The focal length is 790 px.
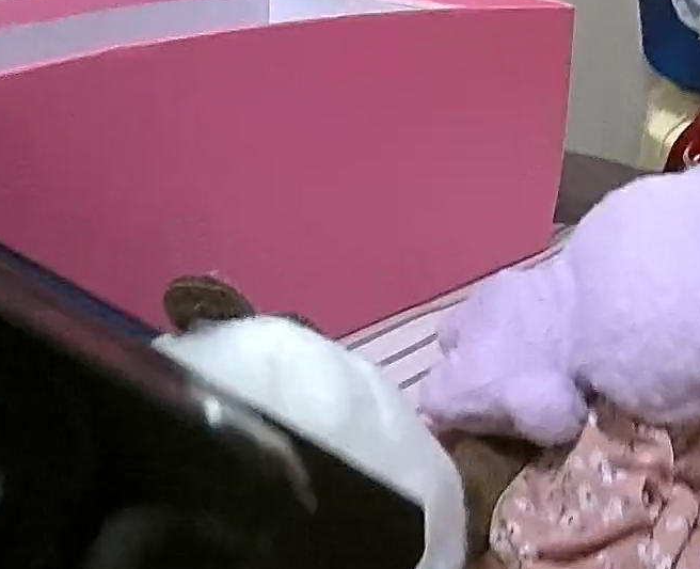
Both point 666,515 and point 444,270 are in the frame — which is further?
point 444,270

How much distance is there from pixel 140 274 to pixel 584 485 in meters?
0.125

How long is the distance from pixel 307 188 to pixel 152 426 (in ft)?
0.597

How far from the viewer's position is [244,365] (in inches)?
4.99

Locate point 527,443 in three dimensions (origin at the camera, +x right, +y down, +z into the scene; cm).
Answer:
(4.8, 4.1, 20.7)

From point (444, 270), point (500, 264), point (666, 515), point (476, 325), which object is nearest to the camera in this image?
point (666, 515)

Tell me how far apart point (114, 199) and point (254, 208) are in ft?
0.150

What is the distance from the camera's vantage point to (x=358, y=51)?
233 millimetres

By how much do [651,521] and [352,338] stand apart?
0.440 ft

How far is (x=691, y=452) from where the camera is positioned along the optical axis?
0.582 feet

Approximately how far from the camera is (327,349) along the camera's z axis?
13.4cm

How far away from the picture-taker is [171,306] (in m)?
0.144

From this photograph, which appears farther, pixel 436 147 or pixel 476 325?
pixel 436 147

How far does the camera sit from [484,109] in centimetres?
28.6

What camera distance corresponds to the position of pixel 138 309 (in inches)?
8.30

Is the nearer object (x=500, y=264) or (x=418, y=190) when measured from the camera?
(x=418, y=190)

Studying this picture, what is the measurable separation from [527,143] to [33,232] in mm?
203

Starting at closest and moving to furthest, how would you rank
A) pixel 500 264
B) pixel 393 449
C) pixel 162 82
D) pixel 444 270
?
pixel 393 449 → pixel 162 82 → pixel 444 270 → pixel 500 264

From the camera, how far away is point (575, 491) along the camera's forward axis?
0.176 meters

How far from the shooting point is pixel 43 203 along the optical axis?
0.180 meters

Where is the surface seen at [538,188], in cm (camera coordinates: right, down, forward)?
(8.0, -4.2, 33.1)

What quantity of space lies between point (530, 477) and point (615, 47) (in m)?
0.859

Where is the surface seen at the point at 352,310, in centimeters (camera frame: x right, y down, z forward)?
(0.1, 0.9, 27.3)
